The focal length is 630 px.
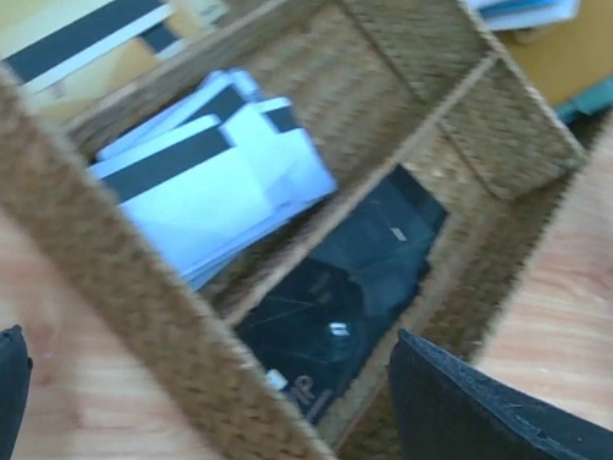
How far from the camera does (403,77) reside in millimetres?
399

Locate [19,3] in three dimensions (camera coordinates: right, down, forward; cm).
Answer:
(-11.7, -9.3, 24.6)

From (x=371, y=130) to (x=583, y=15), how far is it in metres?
0.136

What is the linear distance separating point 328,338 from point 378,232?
0.073 m

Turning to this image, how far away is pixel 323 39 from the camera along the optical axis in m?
0.378

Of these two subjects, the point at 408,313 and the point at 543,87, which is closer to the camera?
the point at 408,313

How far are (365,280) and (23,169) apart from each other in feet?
0.564

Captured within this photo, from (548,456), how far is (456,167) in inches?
13.09

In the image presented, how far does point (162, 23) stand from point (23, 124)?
11.1cm

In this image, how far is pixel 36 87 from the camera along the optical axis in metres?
0.237

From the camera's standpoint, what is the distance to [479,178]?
41.3 centimetres

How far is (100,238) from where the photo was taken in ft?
0.673

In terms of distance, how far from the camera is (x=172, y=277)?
19.9cm

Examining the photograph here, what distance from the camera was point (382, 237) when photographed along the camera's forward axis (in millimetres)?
337

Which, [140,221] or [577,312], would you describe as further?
[577,312]

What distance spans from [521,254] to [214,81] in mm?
172

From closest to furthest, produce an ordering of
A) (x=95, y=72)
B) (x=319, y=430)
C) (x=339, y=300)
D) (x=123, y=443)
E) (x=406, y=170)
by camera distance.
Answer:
(x=123, y=443) → (x=95, y=72) → (x=319, y=430) → (x=339, y=300) → (x=406, y=170)

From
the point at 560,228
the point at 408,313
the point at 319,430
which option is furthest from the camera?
the point at 560,228

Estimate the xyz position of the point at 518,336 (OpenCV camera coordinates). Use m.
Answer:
(0.123, 0.063, 0.384)

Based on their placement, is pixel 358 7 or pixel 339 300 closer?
pixel 339 300

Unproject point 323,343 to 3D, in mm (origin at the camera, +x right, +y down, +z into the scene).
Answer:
(7, 52, 284)

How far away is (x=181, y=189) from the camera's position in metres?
0.259

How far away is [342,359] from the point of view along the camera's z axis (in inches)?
11.28
